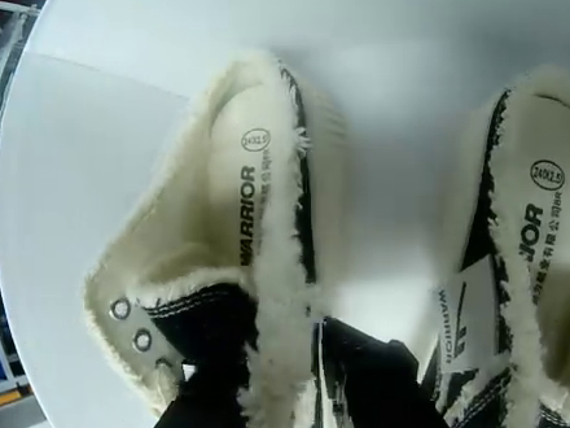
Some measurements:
Between point (x=153, y=267) and the high-top sneaker at (x=245, y=214), the nearer to the camera turns out to be point (x=153, y=267).
The actual distance between the high-top sneaker at (x=245, y=214) and point (x=99, y=359) is close to 11.7 centimetres.
Point (x=161, y=21) and point (x=161, y=139) are 8.5 centimetres apart.
A straight line from point (x=197, y=29) to point (x=153, y=267) would be 11.3 centimetres long.
The straight-line distance between point (x=118, y=83) and point (x=443, y=241) is 20.0 centimetres.
Seen from the camera, point (x=99, y=359) lies at a depth of 10.8 centimetres.
The depth of point (x=161, y=139) is 16.6 centimetres.
Measured from the camera, point (x=118, y=83) is 13.0 centimetres away.
